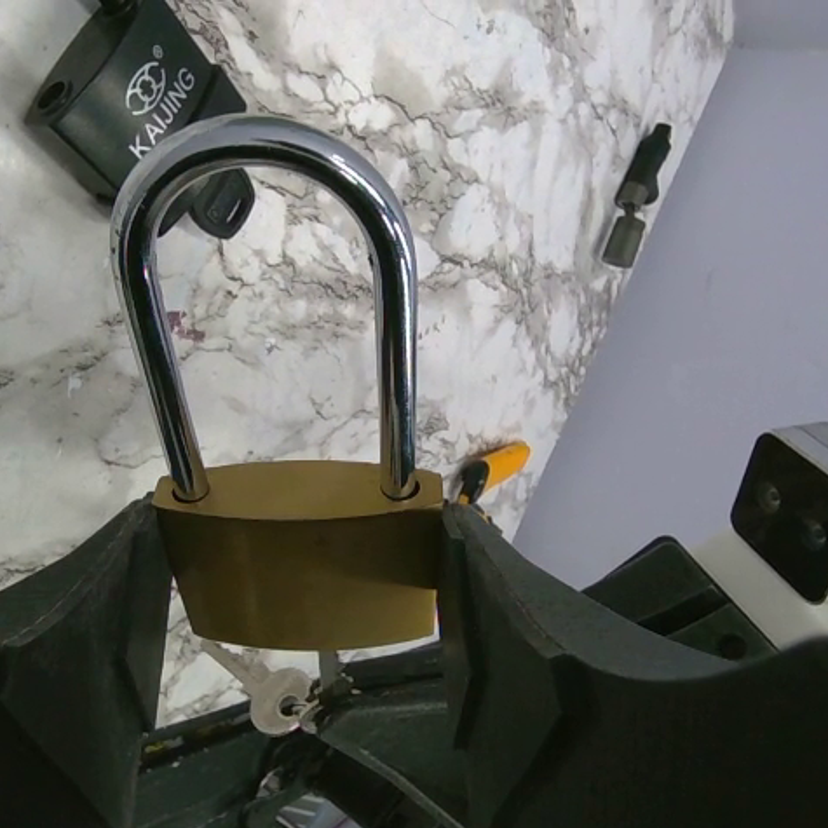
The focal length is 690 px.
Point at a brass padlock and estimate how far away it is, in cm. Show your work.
Location: (298, 556)
Opposite edges: (152, 399), (413, 367)
Size in pixels = √((413 - 152)² + (399 - 367)²) = 263 px
Real size ≈ 4.5 cm
Depth = focal length × real size / size in pixels = 690 × 4.5 / 263 = 11.8 cm
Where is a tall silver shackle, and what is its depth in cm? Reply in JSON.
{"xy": [220, 143], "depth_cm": 9.5}
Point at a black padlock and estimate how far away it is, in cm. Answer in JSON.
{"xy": [131, 79], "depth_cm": 19.0}
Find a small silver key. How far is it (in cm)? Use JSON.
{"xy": [279, 692], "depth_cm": 18.4}
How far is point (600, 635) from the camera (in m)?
0.075
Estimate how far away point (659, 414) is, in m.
0.740
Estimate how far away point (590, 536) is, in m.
0.760
